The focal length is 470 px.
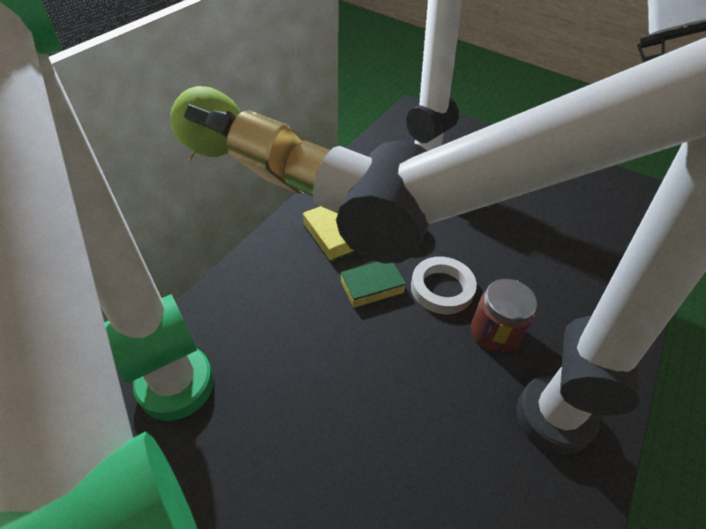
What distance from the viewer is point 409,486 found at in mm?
620

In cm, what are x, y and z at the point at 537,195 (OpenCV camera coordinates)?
(40.7, -15.2, 102.4)

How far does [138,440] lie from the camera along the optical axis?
0.236 metres

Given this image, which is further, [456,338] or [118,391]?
[456,338]

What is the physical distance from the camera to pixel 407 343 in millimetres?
765

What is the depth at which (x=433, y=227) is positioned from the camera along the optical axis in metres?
0.949

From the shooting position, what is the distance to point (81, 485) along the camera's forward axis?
0.215 metres

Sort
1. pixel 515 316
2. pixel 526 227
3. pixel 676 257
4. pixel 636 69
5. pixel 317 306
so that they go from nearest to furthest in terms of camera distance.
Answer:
pixel 636 69 → pixel 676 257 → pixel 515 316 → pixel 317 306 → pixel 526 227

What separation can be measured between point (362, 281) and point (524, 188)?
465 mm

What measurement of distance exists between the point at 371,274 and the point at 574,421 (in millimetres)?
384

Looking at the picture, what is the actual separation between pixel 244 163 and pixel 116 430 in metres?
0.290

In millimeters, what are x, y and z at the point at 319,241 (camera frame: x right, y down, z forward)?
(-63, -44, 882)

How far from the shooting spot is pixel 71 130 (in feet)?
1.449

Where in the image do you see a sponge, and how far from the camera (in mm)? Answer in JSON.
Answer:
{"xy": [326, 233], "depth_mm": 875}

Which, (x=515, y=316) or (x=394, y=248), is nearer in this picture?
(x=394, y=248)

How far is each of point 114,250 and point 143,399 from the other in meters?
0.257

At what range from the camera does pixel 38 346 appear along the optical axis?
24.0cm

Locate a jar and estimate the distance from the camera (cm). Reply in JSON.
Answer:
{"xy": [504, 315], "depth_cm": 68.8}

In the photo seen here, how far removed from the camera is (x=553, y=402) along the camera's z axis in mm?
622
